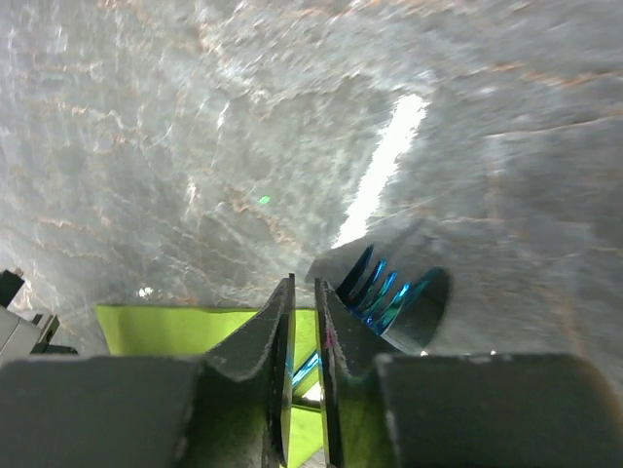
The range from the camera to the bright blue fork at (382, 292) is 0.140 metres.
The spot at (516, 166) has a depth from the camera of 0.106 metres.
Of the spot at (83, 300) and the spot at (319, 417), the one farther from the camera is the spot at (83, 300).
